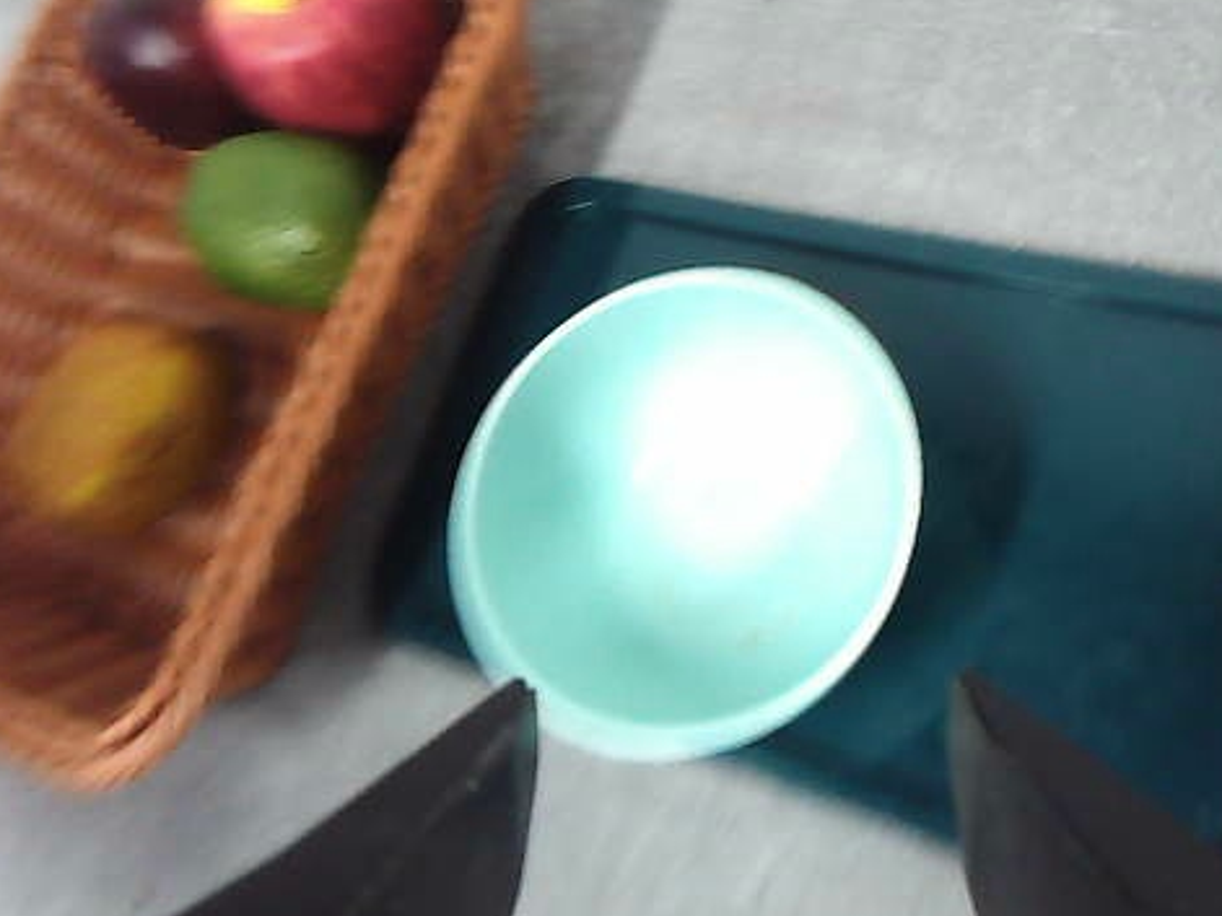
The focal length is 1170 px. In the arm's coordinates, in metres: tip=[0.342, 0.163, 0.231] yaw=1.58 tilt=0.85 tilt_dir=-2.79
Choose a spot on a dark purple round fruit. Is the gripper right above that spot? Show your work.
Dark purple round fruit: at (154, 55)
Spot straight below the gripper: (1017, 853)
Gap right in the image: about -0.238 m
Gap up in the image: about 0.239 m
Image right, in the arm's axes = (cos(yaw), sin(yaw)) = (cos(1.58), sin(1.58)) = (-0.009, 1.000)
Image up, in the arm's axes = (-sin(yaw), cos(yaw)) = (-1.000, -0.009)
Move = gap right * image right + gap up * image up = -0.238 * (-0.009, 1.000) + 0.239 * (-1.000, -0.009) = (-0.237, -0.240) m
Goal = tip + move = (0.342, 0.163) + (-0.237, -0.240) = (0.105, -0.077) m
Length of the move = sqrt((-0.237)^2 + (-0.240)^2) = 0.337 m
Lined up (within 0.02 m)? 0.337 >= 0.02, so no
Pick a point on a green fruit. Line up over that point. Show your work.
Green fruit: at (278, 216)
Spot straight below the gripper: (1017, 853)
Gap right in the image: about -0.193 m
Gap up in the image: about 0.180 m
Image right, in the arm's axes = (cos(yaw), sin(yaw)) = (cos(1.58), sin(1.58)) = (-0.009, 1.000)
Image up, in the arm's axes = (-sin(yaw), cos(yaw)) = (-1.000, -0.009)
Move = gap right * image right + gap up * image up = -0.193 * (-0.009, 1.000) + 0.180 * (-1.000, -0.009) = (-0.178, -0.195) m
Goal = tip + move = (0.342, 0.163) + (-0.178, -0.195) = (0.164, -0.032) m
Length of the move = sqrt((-0.178)^2 + (-0.195)^2) = 0.264 m
Lined up before moving (within 0.02 m)? 0.264 >= 0.02, so no
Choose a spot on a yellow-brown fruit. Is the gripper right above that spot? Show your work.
Yellow-brown fruit: at (115, 432)
Spot straight below the gripper: (1017, 853)
Gap right in the image: about -0.250 m
Gap up in the image: about 0.120 m
Image right, in the arm's axes = (cos(yaw), sin(yaw)) = (cos(1.58), sin(1.58)) = (-0.009, 1.000)
Image up, in the arm's axes = (-sin(yaw), cos(yaw)) = (-1.000, -0.009)
Move = gap right * image right + gap up * image up = -0.250 * (-0.009, 1.000) + 0.120 * (-1.000, -0.009) = (-0.118, -0.251) m
Goal = tip + move = (0.342, 0.163) + (-0.118, -0.251) = (0.224, -0.088) m
Length of the move = sqrt((-0.118)^2 + (-0.251)^2) = 0.277 m
Lined up (within 0.02 m)? 0.277 >= 0.02, so no
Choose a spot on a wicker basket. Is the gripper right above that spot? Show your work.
Wicker basket: at (42, 647)
Spot straight below the gripper: (1017, 853)
Gap right in the image: about -0.284 m
Gap up in the image: about 0.062 m
Image right, in the arm's axes = (cos(yaw), sin(yaw)) = (cos(1.58), sin(1.58)) = (-0.009, 1.000)
Image up, in the arm's axes = (-sin(yaw), cos(yaw)) = (-1.000, -0.009)
Move = gap right * image right + gap up * image up = -0.284 * (-0.009, 1.000) + 0.062 * (-1.000, -0.009) = (-0.059, -0.285) m
Goal = tip + move = (0.342, 0.163) + (-0.059, -0.285) = (0.283, -0.122) m
Length of the move = sqrt((-0.059)^2 + (-0.285)^2) = 0.291 m
Lined up (within 0.02 m)? 0.291 >= 0.02, so no
